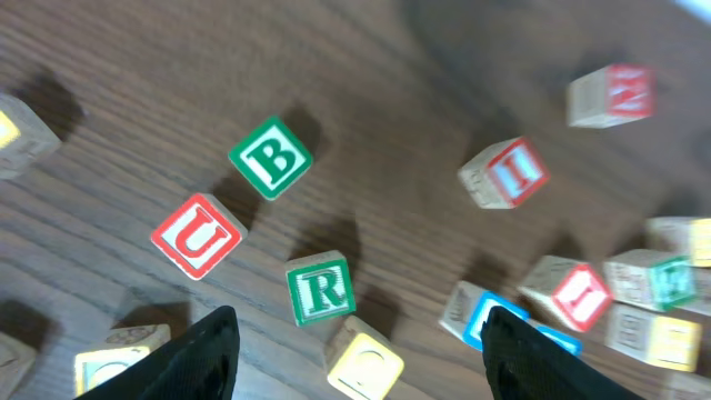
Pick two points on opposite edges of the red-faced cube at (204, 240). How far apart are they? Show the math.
Actual size ≈ 3.0 cm
Opposite edges: (175, 211), (222, 258)
Size in the image = √((222 − 175)² + (258 − 211)²) = 66 px
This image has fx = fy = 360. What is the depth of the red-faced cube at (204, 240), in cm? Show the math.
Distance from the camera = focal length × actual size / size in the image = 360 × 3.0 / 66 = 16.4 cm
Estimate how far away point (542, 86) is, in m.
0.236
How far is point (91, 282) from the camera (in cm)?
18.4
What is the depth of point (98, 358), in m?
0.157
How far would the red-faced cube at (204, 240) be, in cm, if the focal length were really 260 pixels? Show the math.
Distance from the camera = focal length × actual size / size in the image = 260 × 3.0 / 66 = 11.8 cm
